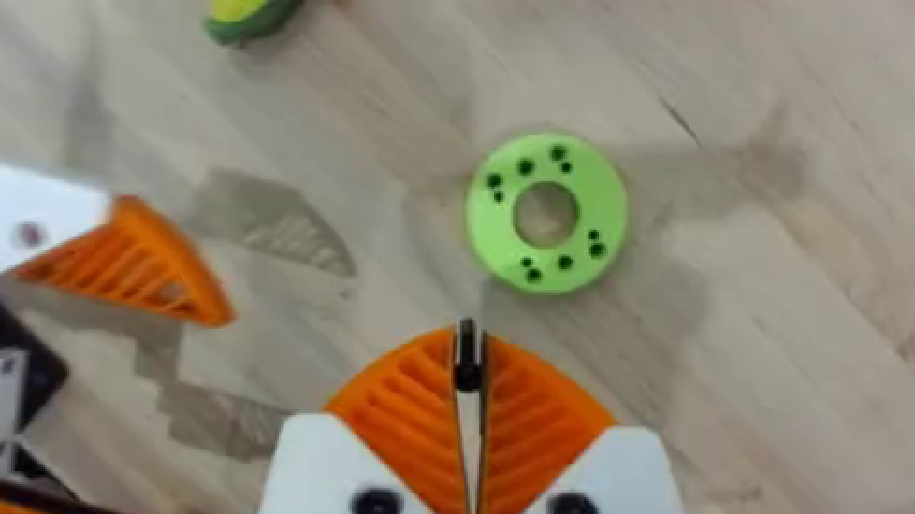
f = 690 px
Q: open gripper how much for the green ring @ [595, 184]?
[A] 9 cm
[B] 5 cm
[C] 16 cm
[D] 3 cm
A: [A]
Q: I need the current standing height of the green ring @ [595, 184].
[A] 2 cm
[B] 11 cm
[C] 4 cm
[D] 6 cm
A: [A]
